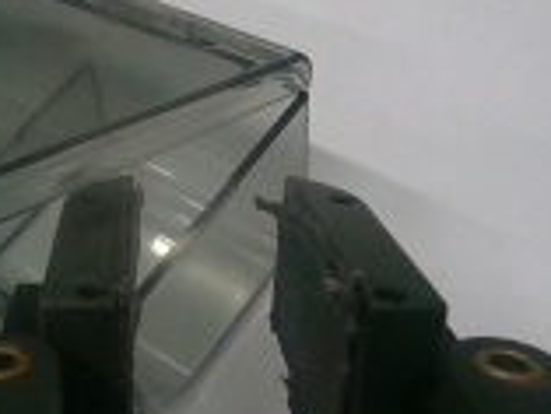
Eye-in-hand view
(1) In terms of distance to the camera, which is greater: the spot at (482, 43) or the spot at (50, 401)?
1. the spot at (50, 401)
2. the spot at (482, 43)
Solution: 2. the spot at (482, 43)
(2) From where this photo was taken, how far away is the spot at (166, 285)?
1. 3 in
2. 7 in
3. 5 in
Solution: 2. 7 in
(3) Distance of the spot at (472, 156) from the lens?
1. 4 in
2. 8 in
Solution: 2. 8 in
